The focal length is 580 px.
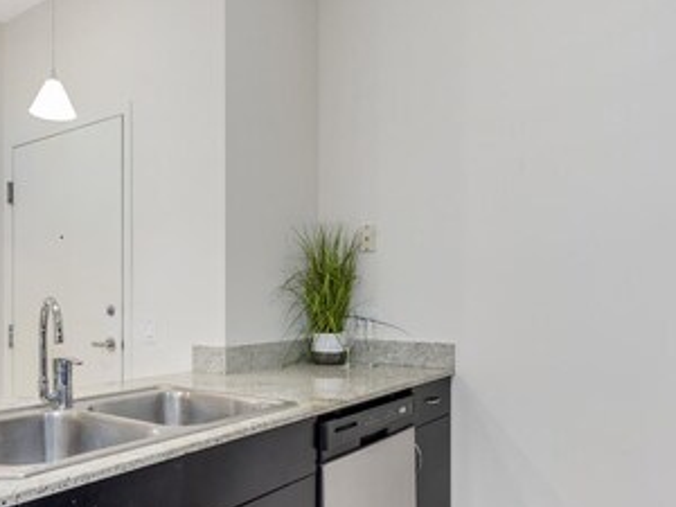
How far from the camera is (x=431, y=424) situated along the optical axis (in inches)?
87.3

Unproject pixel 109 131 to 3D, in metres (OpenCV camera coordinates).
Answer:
(-1.07, -0.56, 2.60)

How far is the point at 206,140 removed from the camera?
7.51 ft

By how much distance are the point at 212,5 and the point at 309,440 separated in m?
1.71

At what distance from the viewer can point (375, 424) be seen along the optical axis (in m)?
1.81

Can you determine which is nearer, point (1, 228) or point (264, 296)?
point (264, 296)

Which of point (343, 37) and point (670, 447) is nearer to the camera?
point (670, 447)

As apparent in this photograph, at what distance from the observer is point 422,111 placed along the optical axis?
2.58 meters

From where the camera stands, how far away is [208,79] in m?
2.29

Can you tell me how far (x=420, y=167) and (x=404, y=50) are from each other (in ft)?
1.71

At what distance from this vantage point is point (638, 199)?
2.17 m

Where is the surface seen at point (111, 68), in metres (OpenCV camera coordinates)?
(-1.06, -0.84, 2.61)

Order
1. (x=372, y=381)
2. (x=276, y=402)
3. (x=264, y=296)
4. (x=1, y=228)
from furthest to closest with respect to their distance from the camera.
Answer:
(x=1, y=228) → (x=264, y=296) → (x=372, y=381) → (x=276, y=402)

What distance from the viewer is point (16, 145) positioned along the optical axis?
9.82 ft

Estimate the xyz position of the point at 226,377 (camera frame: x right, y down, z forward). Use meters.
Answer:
(-0.43, 0.47, 2.11)

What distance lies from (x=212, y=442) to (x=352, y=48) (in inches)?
82.5

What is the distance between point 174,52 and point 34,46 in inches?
42.6

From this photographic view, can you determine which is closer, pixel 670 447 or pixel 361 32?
pixel 670 447

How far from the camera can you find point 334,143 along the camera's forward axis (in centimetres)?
279

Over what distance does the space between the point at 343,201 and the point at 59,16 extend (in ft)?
5.59

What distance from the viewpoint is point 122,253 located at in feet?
8.23

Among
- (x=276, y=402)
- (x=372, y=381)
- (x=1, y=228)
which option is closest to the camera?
(x=276, y=402)

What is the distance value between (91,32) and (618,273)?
2479 millimetres
